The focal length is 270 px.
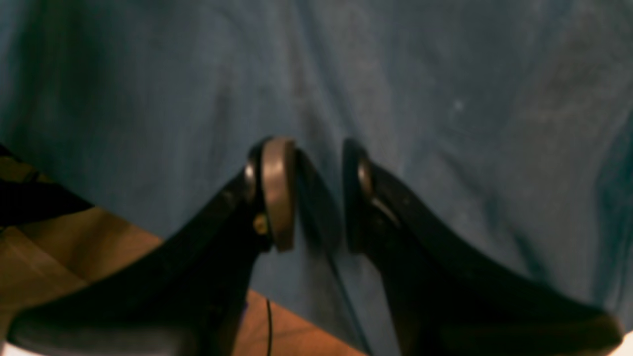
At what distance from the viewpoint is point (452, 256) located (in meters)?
0.059

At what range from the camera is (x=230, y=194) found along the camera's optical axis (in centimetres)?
8.2

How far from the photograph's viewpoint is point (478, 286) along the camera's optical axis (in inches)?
1.98

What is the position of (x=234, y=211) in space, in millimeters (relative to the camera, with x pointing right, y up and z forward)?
(-23, -9, 76)

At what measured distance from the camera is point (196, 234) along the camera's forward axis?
67 millimetres

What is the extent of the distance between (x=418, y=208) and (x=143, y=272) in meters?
0.067

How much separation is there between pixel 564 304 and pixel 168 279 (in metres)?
0.072

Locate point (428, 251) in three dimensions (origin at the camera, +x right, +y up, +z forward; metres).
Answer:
(0.025, -0.016, 0.061)

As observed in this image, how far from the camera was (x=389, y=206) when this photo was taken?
2.99 inches

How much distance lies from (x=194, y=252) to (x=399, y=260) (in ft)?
0.172

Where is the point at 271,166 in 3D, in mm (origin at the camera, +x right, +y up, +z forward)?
(-14, 4, 84)

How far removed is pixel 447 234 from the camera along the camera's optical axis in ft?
0.216

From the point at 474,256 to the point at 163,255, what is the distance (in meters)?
0.069

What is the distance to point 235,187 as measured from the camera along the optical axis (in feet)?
0.275

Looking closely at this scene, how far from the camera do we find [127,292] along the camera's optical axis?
49 millimetres

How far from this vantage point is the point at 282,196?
8.5 centimetres
